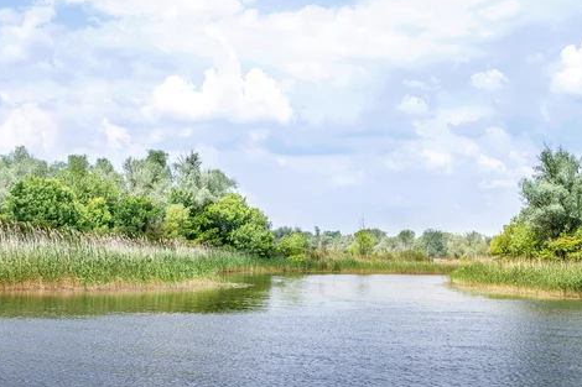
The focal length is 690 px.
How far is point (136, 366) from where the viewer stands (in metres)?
14.2

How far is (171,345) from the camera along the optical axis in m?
17.0

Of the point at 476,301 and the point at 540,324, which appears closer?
the point at 540,324

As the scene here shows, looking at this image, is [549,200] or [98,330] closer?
[98,330]

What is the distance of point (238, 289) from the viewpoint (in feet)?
122

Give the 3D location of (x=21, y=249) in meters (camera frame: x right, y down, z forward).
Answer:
(-11.83, 2.45, 30.01)

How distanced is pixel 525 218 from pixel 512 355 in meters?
46.3

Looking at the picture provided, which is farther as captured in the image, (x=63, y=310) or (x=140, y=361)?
(x=63, y=310)

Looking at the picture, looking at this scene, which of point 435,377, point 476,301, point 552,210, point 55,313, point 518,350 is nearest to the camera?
point 435,377

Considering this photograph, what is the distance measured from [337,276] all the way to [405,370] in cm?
4896

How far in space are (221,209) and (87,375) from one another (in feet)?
198

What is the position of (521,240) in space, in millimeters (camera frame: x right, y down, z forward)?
(20723, 4222, 62912)

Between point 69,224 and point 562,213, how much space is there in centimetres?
3944

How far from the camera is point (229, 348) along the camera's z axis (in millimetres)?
16877

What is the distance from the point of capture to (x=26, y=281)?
2911 centimetres

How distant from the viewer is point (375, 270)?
245 ft

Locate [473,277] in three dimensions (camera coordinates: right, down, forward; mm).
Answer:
(11834, 5460, 45364)

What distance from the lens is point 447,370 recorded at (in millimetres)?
14861

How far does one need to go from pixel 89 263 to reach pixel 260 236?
44.3 metres

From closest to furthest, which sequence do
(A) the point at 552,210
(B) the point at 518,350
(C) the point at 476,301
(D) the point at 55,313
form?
(B) the point at 518,350
(D) the point at 55,313
(C) the point at 476,301
(A) the point at 552,210

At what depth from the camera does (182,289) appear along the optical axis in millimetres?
34662

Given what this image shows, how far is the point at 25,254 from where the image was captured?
29666mm

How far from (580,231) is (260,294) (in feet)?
99.4
